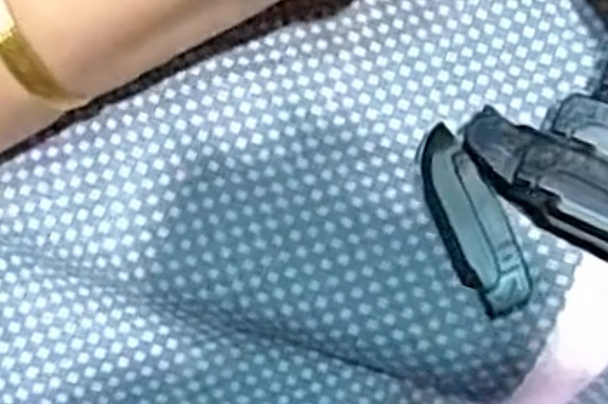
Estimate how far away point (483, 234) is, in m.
0.277
